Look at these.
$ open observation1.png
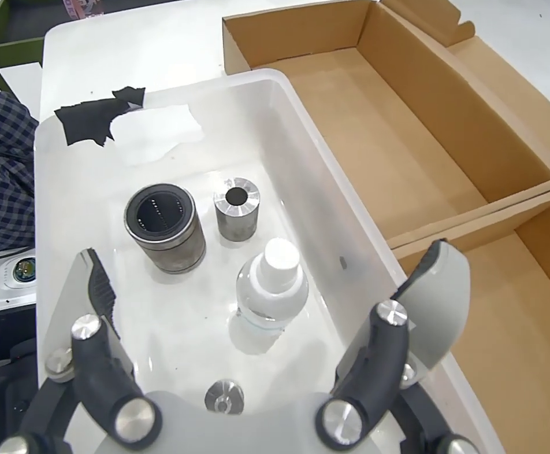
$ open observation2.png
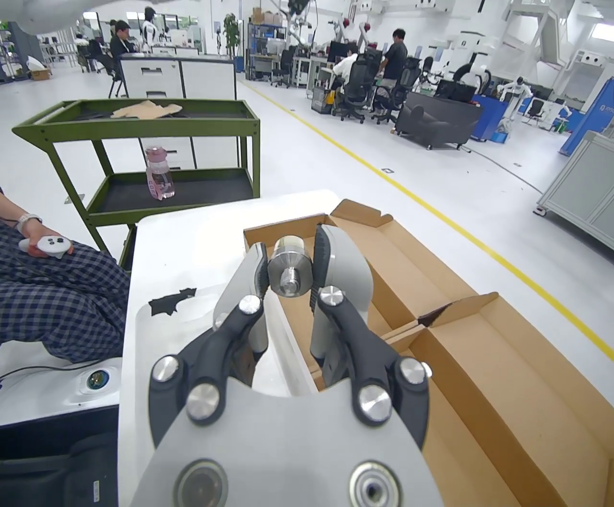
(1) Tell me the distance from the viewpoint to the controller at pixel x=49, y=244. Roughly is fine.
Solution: approximately 21 inches
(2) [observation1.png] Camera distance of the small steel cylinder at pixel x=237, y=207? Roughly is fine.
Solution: approximately 8 inches
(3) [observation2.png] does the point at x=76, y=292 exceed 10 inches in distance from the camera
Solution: yes
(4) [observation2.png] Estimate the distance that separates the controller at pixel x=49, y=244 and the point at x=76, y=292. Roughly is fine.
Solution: approximately 5 inches
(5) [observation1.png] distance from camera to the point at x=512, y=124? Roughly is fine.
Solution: approximately 11 inches
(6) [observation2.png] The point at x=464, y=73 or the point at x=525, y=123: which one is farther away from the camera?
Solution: the point at x=525, y=123
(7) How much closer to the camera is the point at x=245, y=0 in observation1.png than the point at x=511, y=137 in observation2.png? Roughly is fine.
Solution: 141 inches
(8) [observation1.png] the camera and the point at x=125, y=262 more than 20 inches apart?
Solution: no
